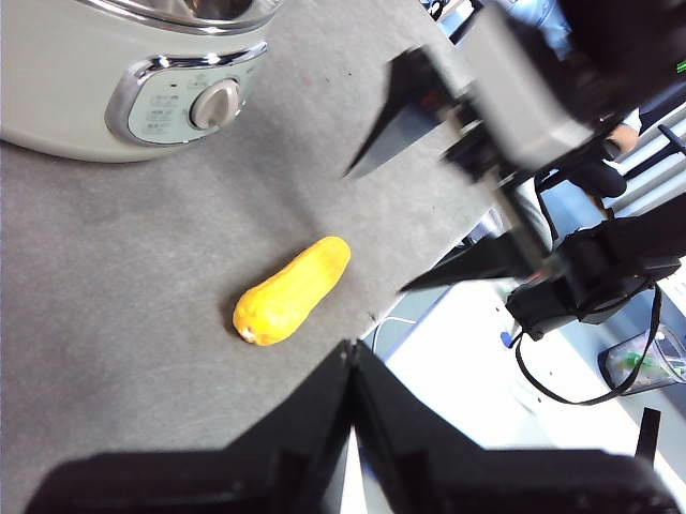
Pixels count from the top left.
Does the knob lie left or right of the jaws?
Left.
So how far away from us is the knob in this picture?
31.1 cm.
For the hand to aim right at the knob, up or down according to its camera?
Up.
